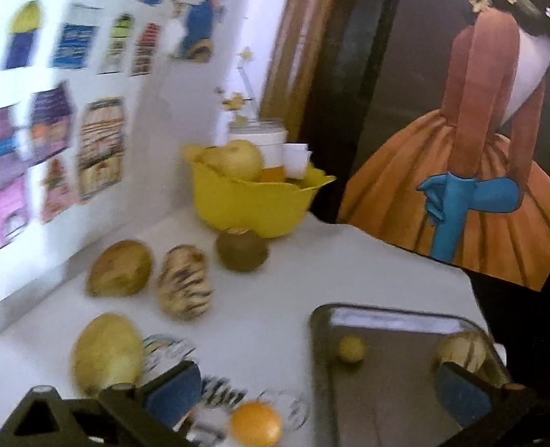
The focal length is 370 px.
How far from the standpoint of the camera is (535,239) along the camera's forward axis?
74.5 centimetres

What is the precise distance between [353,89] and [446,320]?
0.558 metres

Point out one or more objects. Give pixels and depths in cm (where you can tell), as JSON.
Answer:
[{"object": "large framed painting", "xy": [488, 131], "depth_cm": 70.4}, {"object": "striped round melon", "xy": [464, 354]}, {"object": "kiwi", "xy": [243, 250], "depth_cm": 41.5}, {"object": "yellow bowl", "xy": [255, 205], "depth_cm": 46.2}, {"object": "small yellow-brown fruit", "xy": [351, 350], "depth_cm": 30.7}, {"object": "metal tray", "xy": [394, 428], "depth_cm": 24.4}]

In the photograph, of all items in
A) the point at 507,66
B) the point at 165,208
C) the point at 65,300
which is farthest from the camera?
the point at 507,66

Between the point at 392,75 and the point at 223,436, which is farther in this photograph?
the point at 392,75

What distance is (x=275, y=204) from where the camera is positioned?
46.8cm

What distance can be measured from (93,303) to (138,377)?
0.415ft

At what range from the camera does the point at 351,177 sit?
2.699ft

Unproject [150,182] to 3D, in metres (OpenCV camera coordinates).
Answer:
(-0.164, -0.057, 0.463)

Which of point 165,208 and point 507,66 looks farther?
point 507,66

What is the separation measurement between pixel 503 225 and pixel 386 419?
0.699m

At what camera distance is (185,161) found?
545 mm

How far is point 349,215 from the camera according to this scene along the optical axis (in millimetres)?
854

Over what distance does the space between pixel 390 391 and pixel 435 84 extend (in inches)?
26.22

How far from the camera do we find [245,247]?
416 millimetres

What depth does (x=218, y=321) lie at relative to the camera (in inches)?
13.31

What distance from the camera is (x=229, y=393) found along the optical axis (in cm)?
25.7

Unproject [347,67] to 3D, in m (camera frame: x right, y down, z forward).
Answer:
(0.147, -0.347, 0.745)
